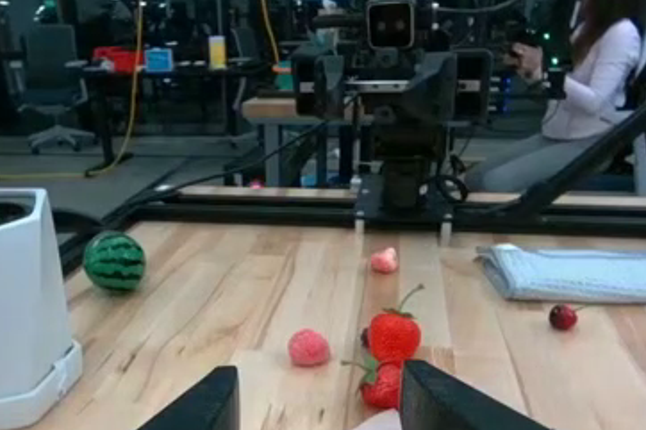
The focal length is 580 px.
If this photo were placed immediately to the left of another photo, would the cloth near column 552, row 275 be closer to the join than to this photo's outer edge? -> yes
Which of the image's two halves, right or left, should you print if you want the part of the cloth near column 552, row 275 in the print? -> right
Poking the green striped ball near column 116, row 256 so it moves away from the image's vertical centre line: right or left side? -> right
